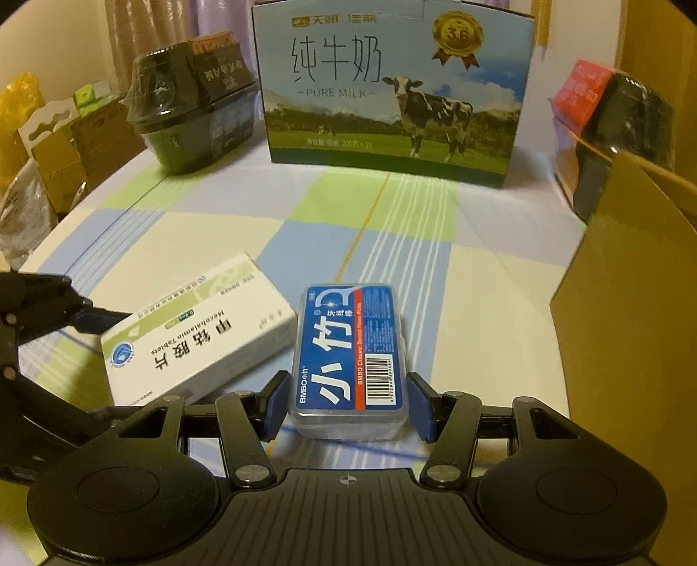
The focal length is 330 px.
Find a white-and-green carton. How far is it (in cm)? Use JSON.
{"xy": [226, 321], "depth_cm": 17.8}
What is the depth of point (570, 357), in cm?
16.9
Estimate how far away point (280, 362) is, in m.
0.189
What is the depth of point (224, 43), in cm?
29.9
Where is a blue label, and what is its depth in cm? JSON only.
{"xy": [349, 368], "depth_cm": 13.3}
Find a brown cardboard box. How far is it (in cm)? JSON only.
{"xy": [625, 299], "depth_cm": 11.6}
